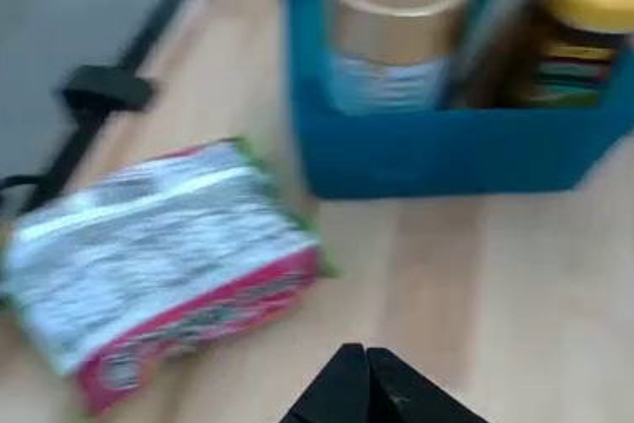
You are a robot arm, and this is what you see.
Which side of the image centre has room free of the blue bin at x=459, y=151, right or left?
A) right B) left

B

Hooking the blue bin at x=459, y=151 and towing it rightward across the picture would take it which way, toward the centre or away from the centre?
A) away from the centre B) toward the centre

A

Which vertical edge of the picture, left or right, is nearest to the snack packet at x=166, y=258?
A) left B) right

A

